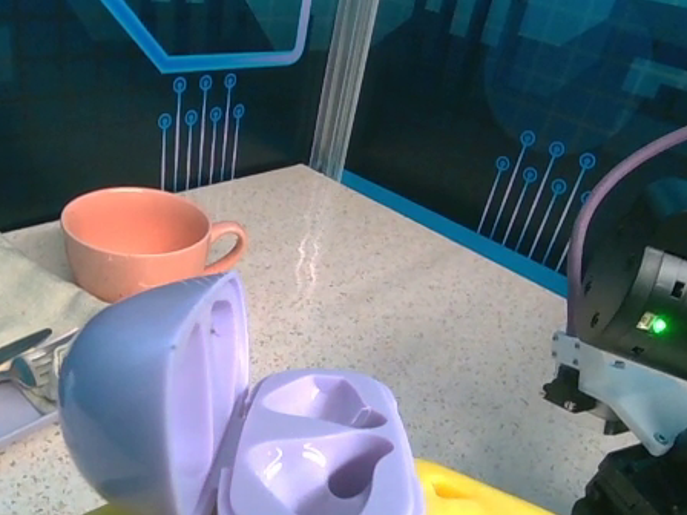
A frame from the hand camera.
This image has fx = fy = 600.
> I need the actual distance from the point at 445,437 to the point at 618,477, not the on-screen one. Measure in mm. No need to be exact.
179 mm
> Estimate how far from the lens the point at 647,446 is. Measure in mm. No need to be exact.
285 mm
> Depth ordering question: the point at 88,489 in front of the point at 618,477 relative to the camera?
no
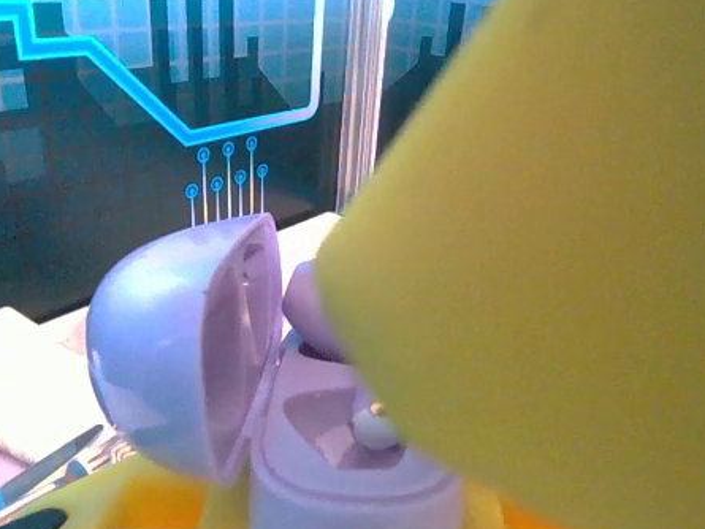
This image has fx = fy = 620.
> I need the actual distance from the point at 157,103 to the point at 141,83, not the on-screen one. Measure in mm. No need to be exact.
29 mm
> Estimate how far from the lens the point at 41,390 is. Measure in mm. No need to be exact.
468 mm
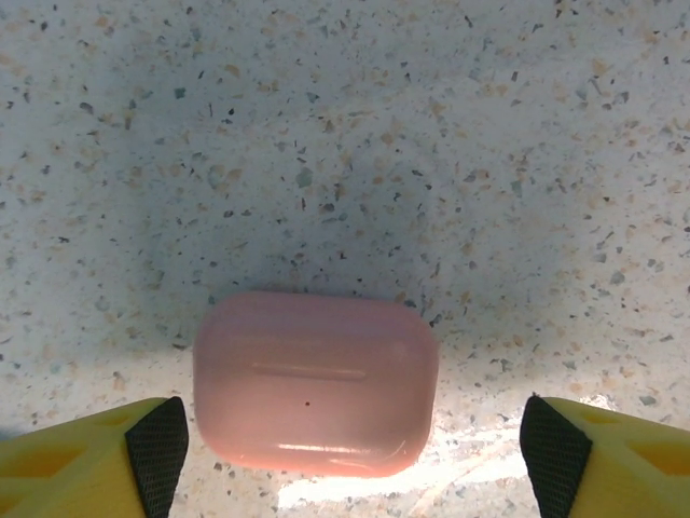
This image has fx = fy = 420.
> I need the actual distance from the point at 329,42 to the point at 174,458, not the on-screen one. Measure in mm. No need to be exact.
103 mm
> Estimate how far from the lens the point at 368,60 is. Measure in mm. No need to be exact.
105 mm
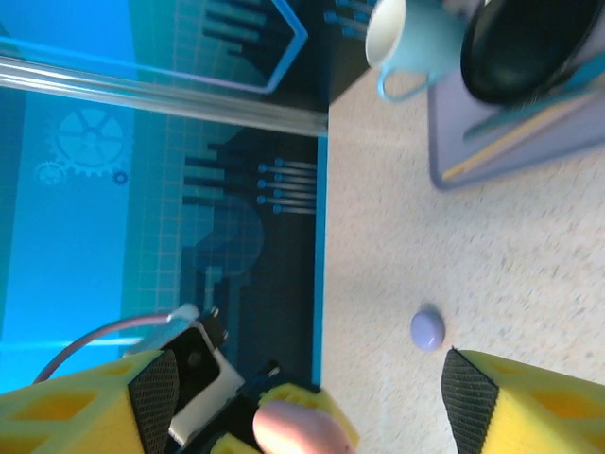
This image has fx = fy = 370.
> I need the actual distance from the point at 156,126 to the point at 398,439, not the on-screen one. Measure in mm. No need to be exact.
735 mm
> Estimate how far from the lens the point at 1,322 is. Measure in mm. No need to be exact.
662 mm
